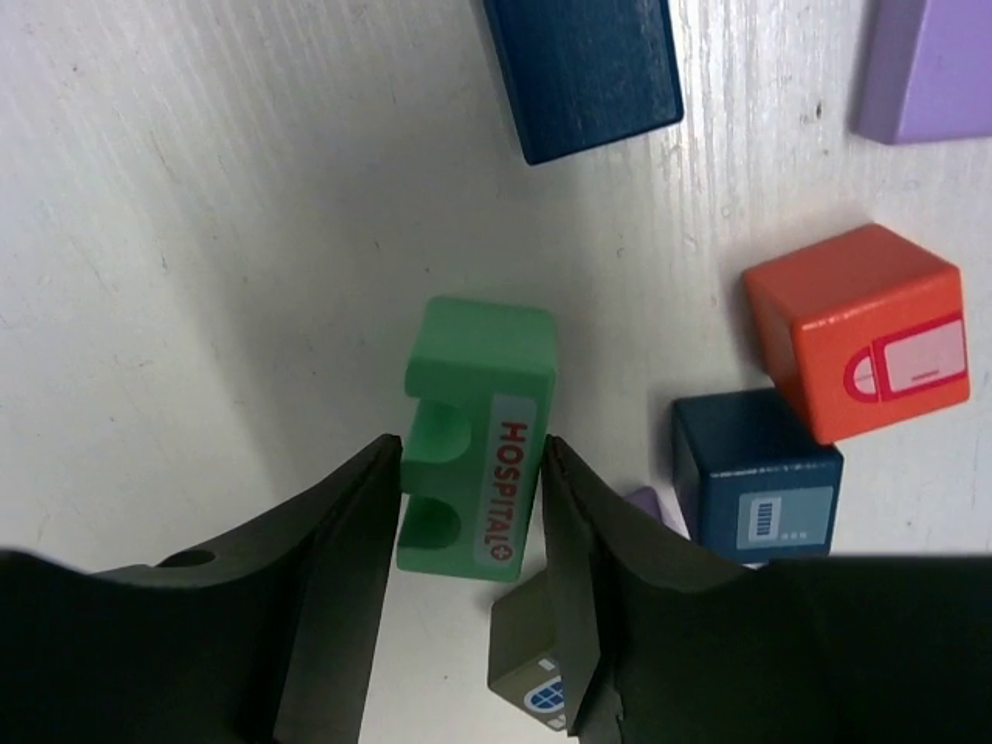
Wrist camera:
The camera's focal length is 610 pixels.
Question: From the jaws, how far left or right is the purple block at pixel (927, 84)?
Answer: 8.1 centimetres right.

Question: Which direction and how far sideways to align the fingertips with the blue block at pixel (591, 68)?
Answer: 2.2 centimetres right.

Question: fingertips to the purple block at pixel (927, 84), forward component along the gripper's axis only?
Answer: 2.4 centimetres.

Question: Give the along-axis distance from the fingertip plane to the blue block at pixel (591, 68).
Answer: 2.6 centimetres.

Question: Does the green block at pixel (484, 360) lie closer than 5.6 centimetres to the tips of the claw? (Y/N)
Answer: Y.

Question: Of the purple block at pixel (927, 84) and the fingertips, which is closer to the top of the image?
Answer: The purple block at pixel (927, 84).

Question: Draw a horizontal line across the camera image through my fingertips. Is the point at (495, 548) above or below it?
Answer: Below.

